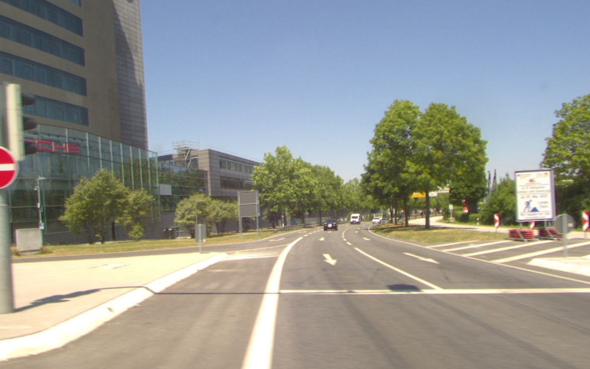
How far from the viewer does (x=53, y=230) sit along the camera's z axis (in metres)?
36.4

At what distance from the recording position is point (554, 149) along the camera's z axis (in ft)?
151

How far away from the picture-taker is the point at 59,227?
121ft

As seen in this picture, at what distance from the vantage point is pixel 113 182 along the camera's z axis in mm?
34387

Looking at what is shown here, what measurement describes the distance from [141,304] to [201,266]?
639 cm

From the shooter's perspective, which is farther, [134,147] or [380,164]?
[134,147]

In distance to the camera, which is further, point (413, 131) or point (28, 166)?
point (413, 131)

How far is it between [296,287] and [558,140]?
42828 mm

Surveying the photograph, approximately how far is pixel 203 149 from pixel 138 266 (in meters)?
65.5

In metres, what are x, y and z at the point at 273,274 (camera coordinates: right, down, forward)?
(-0.65, 2.48, 12.81)

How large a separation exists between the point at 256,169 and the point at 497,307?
239 feet

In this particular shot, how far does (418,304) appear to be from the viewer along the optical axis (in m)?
8.04

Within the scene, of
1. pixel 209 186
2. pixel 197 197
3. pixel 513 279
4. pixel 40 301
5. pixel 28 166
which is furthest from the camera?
pixel 209 186

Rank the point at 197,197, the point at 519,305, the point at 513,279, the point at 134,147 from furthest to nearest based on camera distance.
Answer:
the point at 134,147 → the point at 197,197 → the point at 513,279 → the point at 519,305

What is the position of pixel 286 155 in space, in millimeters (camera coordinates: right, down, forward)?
(-1585, -4613, 77504)

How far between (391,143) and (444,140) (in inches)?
222

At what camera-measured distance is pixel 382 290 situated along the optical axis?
9.82 metres

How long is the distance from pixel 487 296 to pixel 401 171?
4231cm

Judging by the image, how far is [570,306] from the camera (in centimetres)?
794

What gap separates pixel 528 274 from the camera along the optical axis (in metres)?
12.3

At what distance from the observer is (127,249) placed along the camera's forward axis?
24.7 metres

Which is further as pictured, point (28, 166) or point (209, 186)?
point (209, 186)

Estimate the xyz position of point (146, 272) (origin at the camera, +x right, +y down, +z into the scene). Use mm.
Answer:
(-4011, 2271, 11697)
